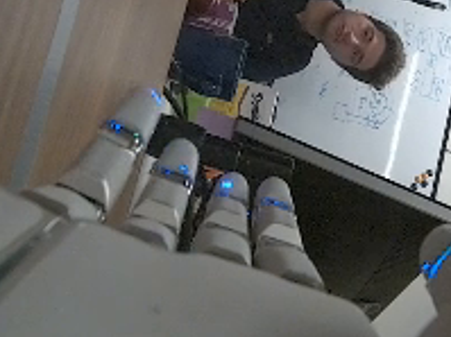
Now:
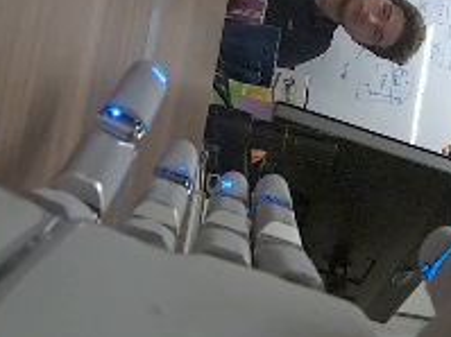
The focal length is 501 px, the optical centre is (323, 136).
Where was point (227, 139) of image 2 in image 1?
hidden
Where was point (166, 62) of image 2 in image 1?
[86, 67]
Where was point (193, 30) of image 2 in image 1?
[132, 34]
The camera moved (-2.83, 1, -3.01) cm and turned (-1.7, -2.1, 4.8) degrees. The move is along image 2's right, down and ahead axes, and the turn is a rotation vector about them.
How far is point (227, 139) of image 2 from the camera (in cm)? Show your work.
Same point in image 1: hidden, so can't triangulate
Depth by eye ~ 61.4 cm
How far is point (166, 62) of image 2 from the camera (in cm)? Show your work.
Same point in image 1: (86, 67)
Lens distortion: small, but non-square pixels can throw off triangulation
Depth by eye ~ 32.8 cm
